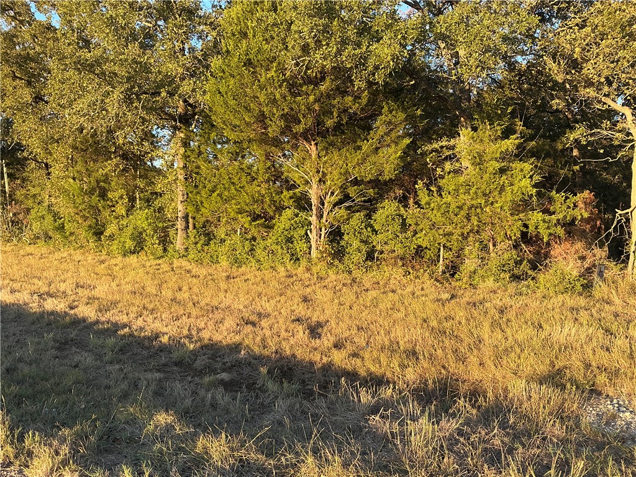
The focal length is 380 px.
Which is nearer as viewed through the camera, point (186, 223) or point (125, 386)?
point (125, 386)

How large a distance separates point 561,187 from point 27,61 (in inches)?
986

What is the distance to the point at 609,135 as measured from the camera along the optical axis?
10.5 metres

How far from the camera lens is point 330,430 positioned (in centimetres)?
350

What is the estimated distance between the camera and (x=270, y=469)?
114 inches

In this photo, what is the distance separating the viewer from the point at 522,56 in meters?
10.8

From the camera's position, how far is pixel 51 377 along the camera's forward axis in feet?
15.2

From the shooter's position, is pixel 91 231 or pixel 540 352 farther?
pixel 91 231

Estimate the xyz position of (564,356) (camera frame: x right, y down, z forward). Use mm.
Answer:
(3201, 1526, 4969)

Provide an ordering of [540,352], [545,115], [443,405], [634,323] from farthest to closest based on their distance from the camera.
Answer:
[545,115], [634,323], [540,352], [443,405]

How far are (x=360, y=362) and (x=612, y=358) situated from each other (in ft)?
10.3

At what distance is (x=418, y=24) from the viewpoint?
960cm

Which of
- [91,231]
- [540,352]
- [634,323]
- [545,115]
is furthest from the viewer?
[91,231]

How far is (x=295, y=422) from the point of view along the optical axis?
3.72m

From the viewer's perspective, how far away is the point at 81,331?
662 cm

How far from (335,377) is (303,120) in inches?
326

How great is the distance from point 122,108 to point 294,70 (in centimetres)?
610

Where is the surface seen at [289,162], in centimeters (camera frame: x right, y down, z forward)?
(-94, -254, 1279)

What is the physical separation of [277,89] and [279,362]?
8.15 metres

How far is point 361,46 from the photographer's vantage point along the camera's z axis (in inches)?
369

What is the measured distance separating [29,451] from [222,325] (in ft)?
12.5

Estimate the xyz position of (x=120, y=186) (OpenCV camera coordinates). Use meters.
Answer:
(-8.80, -2.31, 17.09)

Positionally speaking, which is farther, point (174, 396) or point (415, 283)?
point (415, 283)
